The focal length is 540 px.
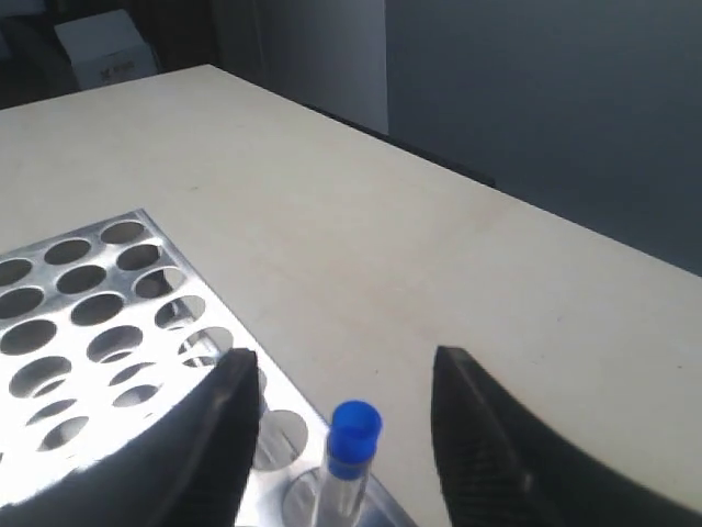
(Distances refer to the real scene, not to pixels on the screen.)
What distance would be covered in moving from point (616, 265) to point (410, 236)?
5.57 inches

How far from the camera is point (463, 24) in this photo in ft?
2.709

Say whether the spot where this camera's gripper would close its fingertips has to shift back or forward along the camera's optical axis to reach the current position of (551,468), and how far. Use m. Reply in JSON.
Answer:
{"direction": "back", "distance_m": 0.047}

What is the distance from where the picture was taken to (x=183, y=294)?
229mm

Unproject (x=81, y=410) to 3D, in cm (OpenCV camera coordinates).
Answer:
(-8.9, 5.6, 18.2)

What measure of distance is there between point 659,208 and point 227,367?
695 millimetres

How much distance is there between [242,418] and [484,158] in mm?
843

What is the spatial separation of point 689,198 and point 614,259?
34.2 centimetres

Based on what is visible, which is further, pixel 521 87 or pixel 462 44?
pixel 462 44

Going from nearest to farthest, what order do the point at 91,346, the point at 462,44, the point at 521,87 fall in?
the point at 91,346, the point at 521,87, the point at 462,44

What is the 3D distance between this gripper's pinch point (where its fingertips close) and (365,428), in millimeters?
13

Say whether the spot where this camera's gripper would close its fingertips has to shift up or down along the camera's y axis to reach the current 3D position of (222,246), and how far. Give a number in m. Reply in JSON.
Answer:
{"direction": "up", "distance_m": 0.027}

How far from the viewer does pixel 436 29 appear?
2.888 ft

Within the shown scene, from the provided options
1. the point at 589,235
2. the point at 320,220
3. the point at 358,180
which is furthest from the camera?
the point at 358,180

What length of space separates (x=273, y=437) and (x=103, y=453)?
52mm

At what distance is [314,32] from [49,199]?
2.862ft

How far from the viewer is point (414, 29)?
36.40 inches

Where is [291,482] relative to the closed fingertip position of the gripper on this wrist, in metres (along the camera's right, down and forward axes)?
(-0.016, 0.035, 0.030)

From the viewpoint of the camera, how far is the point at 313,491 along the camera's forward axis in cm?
14.9

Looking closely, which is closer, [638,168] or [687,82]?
[687,82]

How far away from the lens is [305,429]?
165mm

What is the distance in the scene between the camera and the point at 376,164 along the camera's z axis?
0.521m

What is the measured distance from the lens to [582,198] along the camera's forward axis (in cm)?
75.4

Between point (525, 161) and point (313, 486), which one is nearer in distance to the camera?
point (313, 486)

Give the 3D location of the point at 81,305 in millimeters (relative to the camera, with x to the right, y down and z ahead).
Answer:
(-113, 28, 230)

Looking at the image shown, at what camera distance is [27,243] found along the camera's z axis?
43.2 cm

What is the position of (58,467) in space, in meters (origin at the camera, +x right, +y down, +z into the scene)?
(-0.087, 0.068, 0.163)
